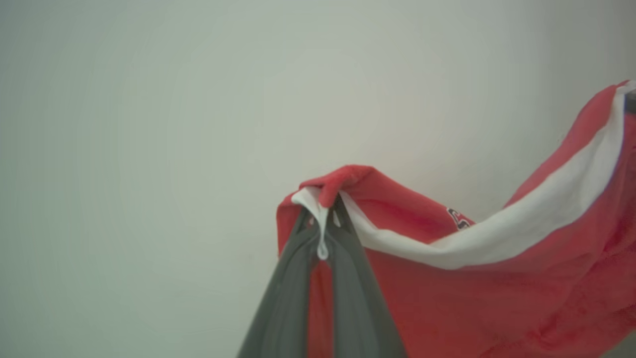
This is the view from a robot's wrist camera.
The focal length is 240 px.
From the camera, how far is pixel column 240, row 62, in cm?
Close to 23.4 centimetres.
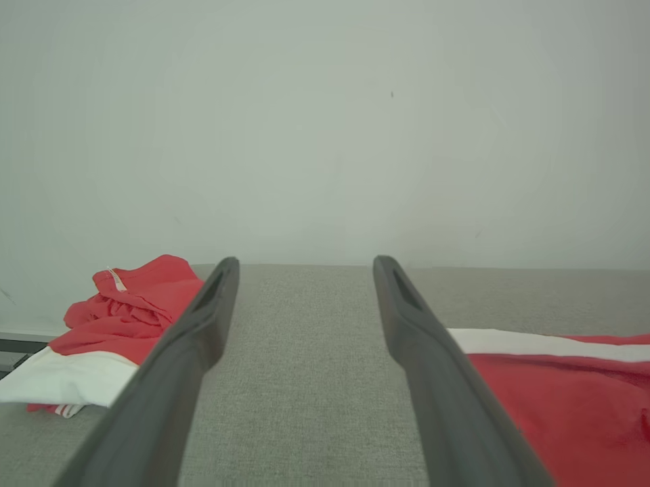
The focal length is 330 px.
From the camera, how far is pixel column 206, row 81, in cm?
Close to 55.3 centimetres.
